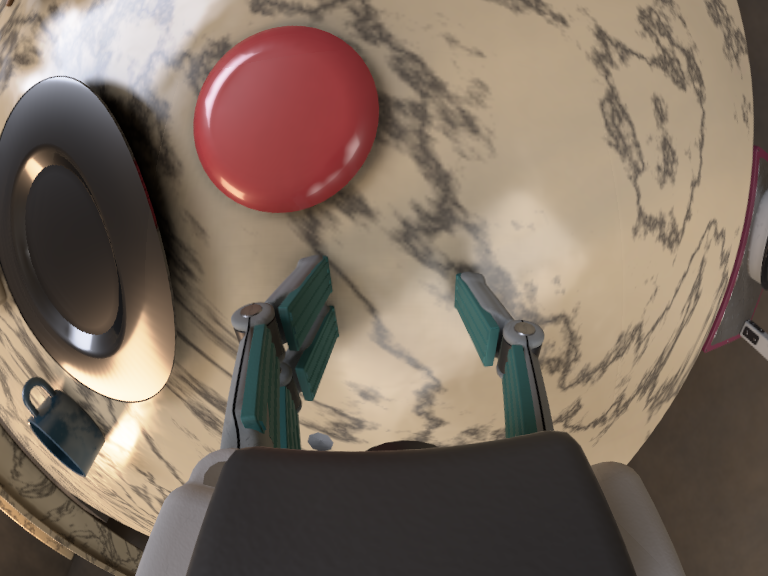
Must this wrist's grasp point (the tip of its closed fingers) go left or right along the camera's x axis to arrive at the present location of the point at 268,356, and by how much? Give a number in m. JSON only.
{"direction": "left", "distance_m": 0.035}

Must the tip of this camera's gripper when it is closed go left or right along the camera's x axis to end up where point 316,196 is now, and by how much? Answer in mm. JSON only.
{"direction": "left", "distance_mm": 31}

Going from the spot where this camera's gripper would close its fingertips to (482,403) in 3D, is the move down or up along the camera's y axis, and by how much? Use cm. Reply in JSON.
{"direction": "down", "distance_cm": 6.6}

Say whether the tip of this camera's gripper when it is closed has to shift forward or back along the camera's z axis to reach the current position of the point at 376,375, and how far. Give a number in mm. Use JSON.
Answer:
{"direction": "forward", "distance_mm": 38}

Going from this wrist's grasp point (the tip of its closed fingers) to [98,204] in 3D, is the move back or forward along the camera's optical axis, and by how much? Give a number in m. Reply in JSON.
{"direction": "back", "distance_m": 0.027}

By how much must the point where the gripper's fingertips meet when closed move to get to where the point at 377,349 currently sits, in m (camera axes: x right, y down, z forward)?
(-0.007, 0.023, 0.029)

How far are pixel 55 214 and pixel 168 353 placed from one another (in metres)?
0.132

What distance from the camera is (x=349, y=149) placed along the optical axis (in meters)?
0.107

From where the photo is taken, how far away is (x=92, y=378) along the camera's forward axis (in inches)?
6.33

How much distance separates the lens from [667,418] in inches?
45.86

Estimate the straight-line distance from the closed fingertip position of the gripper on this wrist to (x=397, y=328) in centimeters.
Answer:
2.6

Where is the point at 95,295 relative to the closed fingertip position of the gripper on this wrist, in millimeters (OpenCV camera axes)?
(-199, -5, 7)

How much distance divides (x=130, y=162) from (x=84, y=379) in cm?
20.7

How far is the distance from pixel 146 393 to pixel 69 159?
161 mm

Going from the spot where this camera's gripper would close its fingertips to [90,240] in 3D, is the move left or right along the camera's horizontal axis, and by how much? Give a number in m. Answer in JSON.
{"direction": "left", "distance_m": 0.184}

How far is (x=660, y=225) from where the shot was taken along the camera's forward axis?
12.8cm

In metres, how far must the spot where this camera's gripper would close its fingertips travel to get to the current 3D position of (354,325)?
0.031

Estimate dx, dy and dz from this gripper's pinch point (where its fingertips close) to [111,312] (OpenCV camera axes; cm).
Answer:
(-18.6, 0.7, 1.3)

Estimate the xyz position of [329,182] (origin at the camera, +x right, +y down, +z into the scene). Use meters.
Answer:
(-0.021, -0.041, 0.113)

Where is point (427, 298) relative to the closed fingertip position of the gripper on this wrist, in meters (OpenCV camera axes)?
(0.017, -0.005, 0.016)
